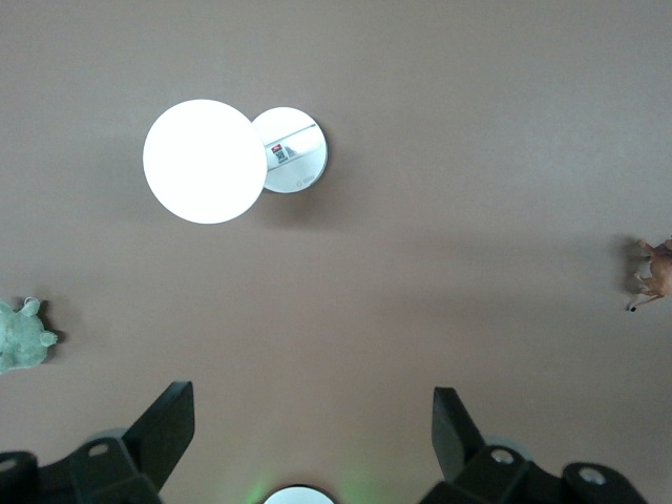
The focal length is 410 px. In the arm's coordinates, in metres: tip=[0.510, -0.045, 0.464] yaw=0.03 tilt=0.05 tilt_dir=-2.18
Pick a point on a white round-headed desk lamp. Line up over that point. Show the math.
White round-headed desk lamp: at (208, 160)
Spot straight below the gripper: (341, 258)
Offset right in the image ≈ -0.119 m
Offset up in the image ≈ 0.128 m
Image right, in the arm's axes = (cos(yaw), sin(yaw)) = (cos(0.03), sin(0.03)) = (1.000, 0.030)
Image up, in the arm's axes = (-sin(yaw), cos(yaw)) = (-0.030, 1.000)
Move = offset right × image right + offset up × image up = -0.119 × (1.000, 0.030) + 0.128 × (-0.030, 1.000) = (-0.123, 0.124) m
New position = tip + move = (0.510, -0.045) + (-0.123, 0.124) = (0.387, 0.079) m
Distance to move = √((-0.123)² + 0.124²) = 0.175 m
Lined up before the move (within 0.02 m)? 0.175 ≥ 0.02, so no
